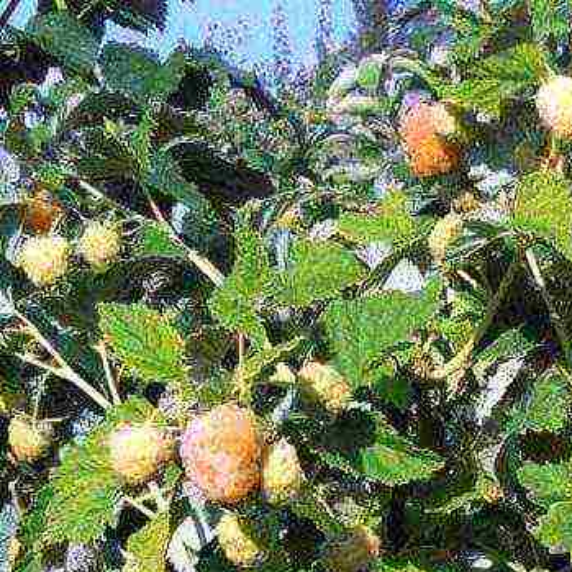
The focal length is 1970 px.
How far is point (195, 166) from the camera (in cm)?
73.8
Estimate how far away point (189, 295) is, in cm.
67.5
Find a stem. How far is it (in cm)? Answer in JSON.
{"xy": [569, 358], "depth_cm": 62.2}
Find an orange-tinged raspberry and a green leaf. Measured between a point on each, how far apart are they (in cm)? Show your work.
Orange-tinged raspberry: at (223, 453), depth: about 49.3 cm
Green leaf: at (374, 328), depth: about 53.8 cm
Gap in the image plane: about 4.7 cm
Depth gap = 53.8 - 49.3 = 4.5 cm
Straight-line distance = sqrt(gap in the image plane^2 + depth gap^2) = sqrt(4.7^2 + 4.5^2) = 6.5 cm
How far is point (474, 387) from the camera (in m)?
0.629
